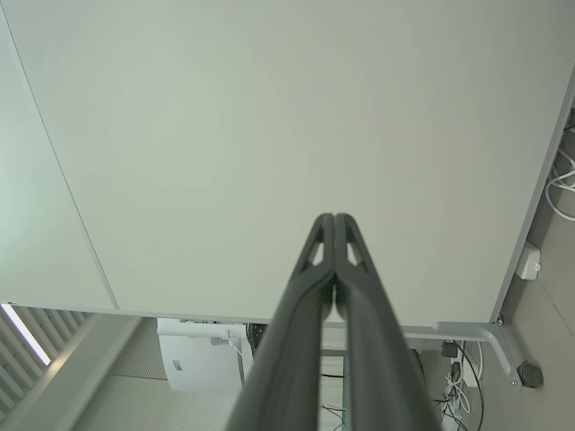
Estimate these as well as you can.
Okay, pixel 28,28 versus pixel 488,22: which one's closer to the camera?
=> Pixel 488,22
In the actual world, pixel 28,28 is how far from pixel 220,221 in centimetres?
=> About 54.4 centimetres
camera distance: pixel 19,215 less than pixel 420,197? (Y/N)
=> N
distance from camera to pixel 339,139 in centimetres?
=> About 68.9 centimetres
